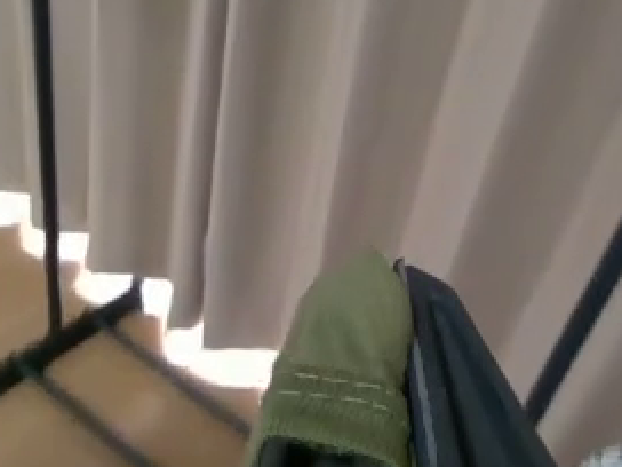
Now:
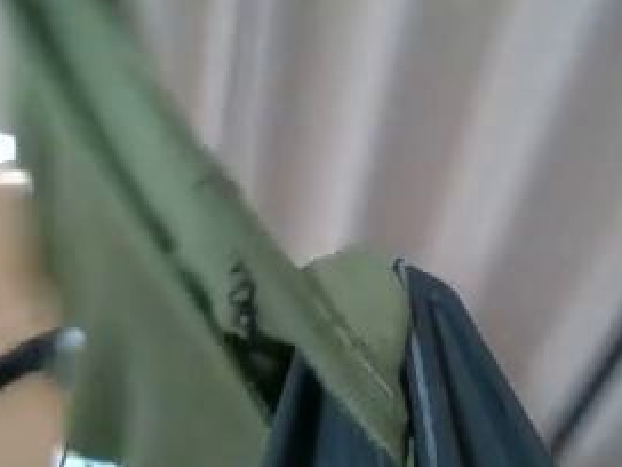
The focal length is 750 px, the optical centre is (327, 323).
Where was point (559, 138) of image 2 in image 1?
[519, 130]
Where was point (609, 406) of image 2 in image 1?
[579, 380]
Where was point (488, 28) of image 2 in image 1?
[448, 31]
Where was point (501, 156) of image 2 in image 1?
[467, 150]
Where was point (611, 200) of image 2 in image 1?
[570, 185]
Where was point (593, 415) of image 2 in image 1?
[565, 389]
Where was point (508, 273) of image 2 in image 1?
[479, 260]
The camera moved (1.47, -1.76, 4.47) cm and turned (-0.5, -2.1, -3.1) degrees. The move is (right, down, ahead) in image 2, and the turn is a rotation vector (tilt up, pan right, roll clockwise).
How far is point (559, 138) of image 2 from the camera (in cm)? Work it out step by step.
Same point in image 1: (519, 130)
Lens distortion: small
Corrected for the turn = (519, 130) rotated by (0.5, 2.1, 3.1) degrees = (560, 133)
Parallax in y = 133 − 138 = -5 px, too small to triangulate
Depth by eye ≈ 74.0 cm
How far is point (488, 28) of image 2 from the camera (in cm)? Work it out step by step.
Same point in image 1: (448, 31)
Lens distortion: small
Corrected for the turn = (448, 31) rotated by (0.5, 2.1, 3.1) degrees = (493, 29)
Parallax in x = 493 − 488 = 5 px, too small to triangulate
Depth by eye ≈ 70.3 cm
